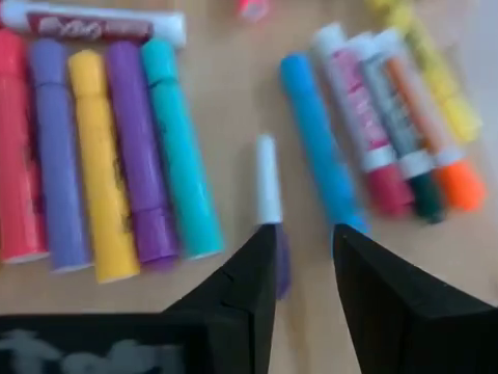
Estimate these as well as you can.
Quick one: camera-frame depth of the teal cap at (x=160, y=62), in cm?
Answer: 17.9
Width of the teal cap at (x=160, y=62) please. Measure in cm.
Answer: 1.6
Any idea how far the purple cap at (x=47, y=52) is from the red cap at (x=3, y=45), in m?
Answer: 0.021
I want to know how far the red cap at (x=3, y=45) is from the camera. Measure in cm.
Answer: 16.9
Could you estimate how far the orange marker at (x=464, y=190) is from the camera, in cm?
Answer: 18.6
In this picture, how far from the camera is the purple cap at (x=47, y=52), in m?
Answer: 0.172
